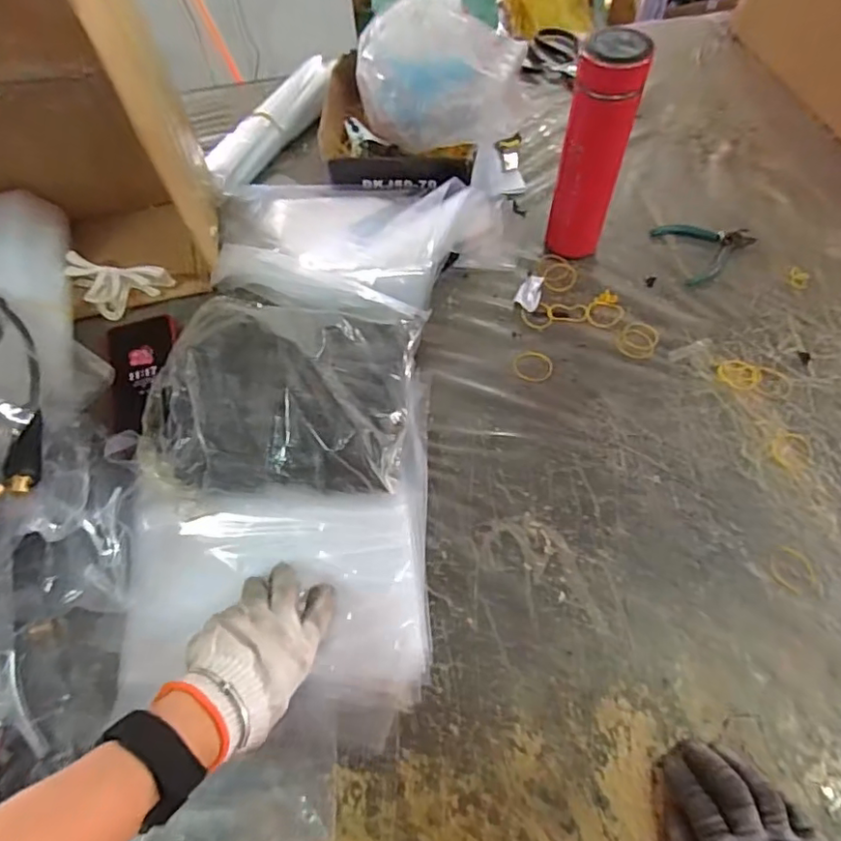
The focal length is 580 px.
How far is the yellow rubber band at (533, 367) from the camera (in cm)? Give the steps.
Edges: (513, 367), (553, 367)
True size across the view ≈ 4.4 cm
Apparent size = 553 − 513 = 40 px
Depth = focal length × true size ÷ apparent size = 580 × 4.4 ÷ 40 = 63.8 cm
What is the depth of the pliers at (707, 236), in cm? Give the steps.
Edges: (651, 237), (756, 237)
True size across the view ≈ 13.0 cm
Apparent size = 756 − 651 = 105 px
Depth = focal length × true size ÷ apparent size = 580 × 13.0 ÷ 105 = 71.8 cm
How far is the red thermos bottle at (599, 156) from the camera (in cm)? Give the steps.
Edges: (625, 25), (558, 256)
True size across the view ≈ 25.8 cm
Apparent size = √((625 − 558)² + (256 − 25)²) = 241 px
Depth = focal length × true size ÷ apparent size = 580 × 25.8 ÷ 241 = 62.1 cm
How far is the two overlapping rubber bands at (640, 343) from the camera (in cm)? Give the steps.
Edges: (615, 341), (659, 341)
True size across the view ≈ 4.8 cm
Apparent size = 659 − 615 = 44 px
Depth = focal length × true size ÷ apparent size = 580 × 4.8 ÷ 44 = 63.3 cm
